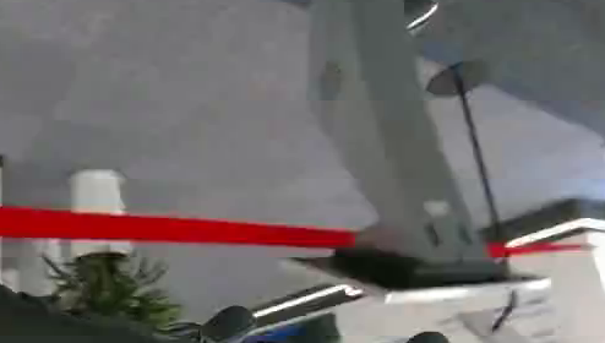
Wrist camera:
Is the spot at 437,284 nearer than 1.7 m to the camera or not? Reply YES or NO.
YES
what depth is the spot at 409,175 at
approximately 1.094 m
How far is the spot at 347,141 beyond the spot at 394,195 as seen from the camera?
approximately 0.165 m
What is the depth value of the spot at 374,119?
approximately 1.133 m
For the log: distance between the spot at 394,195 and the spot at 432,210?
approximately 0.083 m
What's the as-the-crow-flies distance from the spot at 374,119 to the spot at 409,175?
approximately 0.142 m
